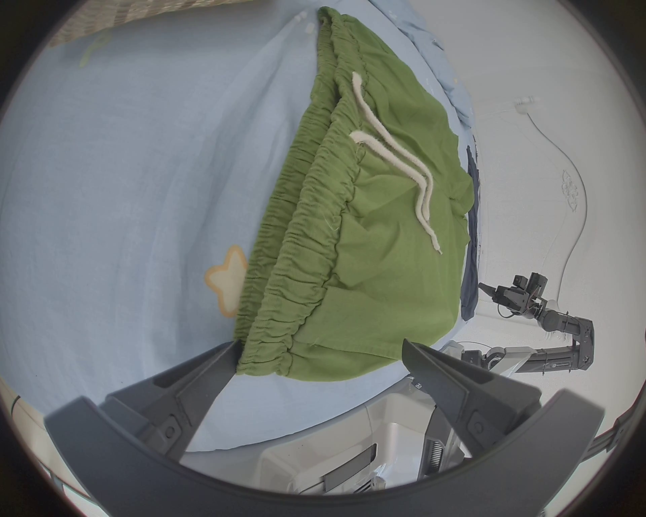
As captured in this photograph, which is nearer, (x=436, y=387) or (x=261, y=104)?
(x=436, y=387)

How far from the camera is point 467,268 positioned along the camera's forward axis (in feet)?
1.548

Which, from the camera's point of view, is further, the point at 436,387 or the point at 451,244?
the point at 451,244

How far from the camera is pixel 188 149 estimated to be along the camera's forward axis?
66 mm

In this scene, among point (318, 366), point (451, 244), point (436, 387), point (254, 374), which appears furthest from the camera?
point (451, 244)

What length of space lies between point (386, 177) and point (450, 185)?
0.720ft

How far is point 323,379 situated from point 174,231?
0.129 m

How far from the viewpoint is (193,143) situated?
2.63 inches

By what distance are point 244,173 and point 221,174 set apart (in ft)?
0.041

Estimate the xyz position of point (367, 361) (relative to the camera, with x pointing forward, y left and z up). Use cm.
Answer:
(12.8, -3.7, -8.4)

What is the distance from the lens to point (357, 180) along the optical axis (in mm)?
106

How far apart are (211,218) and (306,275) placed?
2.27 inches

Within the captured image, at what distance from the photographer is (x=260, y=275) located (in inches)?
3.64

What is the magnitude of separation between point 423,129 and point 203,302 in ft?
1.056

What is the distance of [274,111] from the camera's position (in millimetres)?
91

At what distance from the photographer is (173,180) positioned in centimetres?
6.4

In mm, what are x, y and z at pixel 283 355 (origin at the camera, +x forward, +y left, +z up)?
(93, 23, -57)

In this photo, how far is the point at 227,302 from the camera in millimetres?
87

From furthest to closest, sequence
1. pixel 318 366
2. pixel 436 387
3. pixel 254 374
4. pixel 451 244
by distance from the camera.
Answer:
pixel 451 244, pixel 318 366, pixel 254 374, pixel 436 387

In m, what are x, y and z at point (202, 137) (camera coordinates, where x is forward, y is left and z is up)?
(0.069, 0.064, 0.064)

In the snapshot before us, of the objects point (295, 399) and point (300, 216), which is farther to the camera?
point (295, 399)

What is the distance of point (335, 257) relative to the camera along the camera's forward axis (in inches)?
3.76
